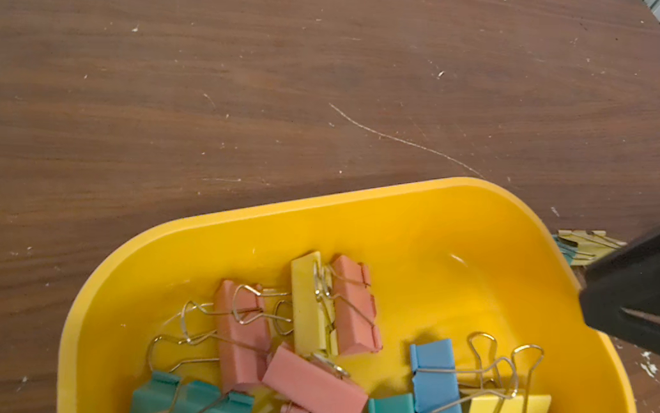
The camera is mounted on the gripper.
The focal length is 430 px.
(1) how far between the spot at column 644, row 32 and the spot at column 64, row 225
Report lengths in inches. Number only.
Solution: 27.9
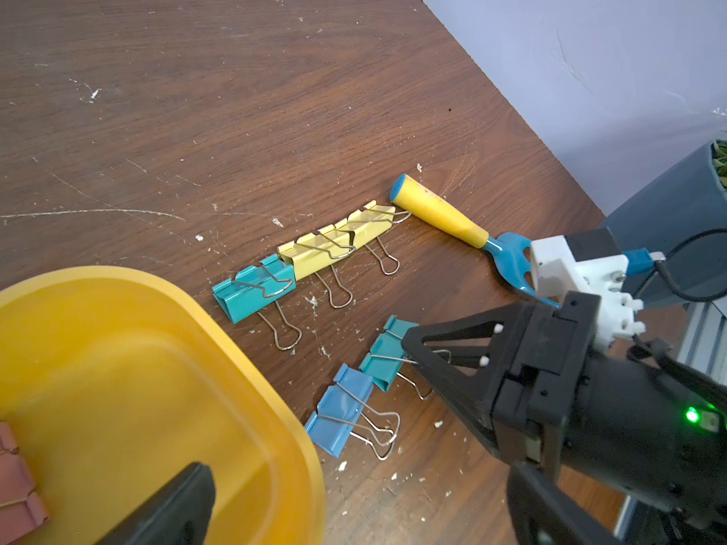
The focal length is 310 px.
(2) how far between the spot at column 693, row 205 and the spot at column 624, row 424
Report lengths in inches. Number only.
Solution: 10.2
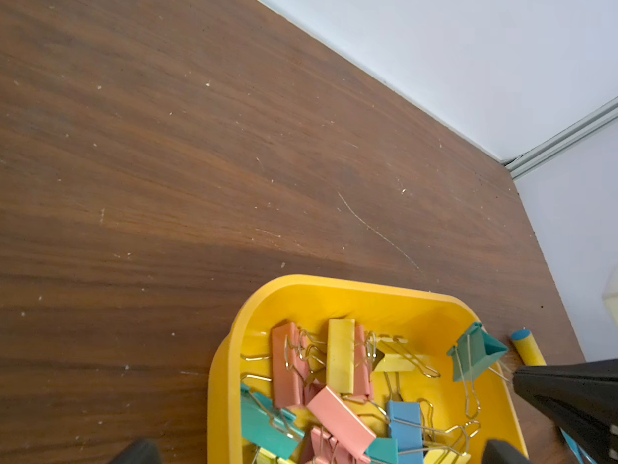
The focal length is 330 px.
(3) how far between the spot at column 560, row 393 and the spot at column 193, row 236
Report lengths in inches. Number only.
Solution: 10.6
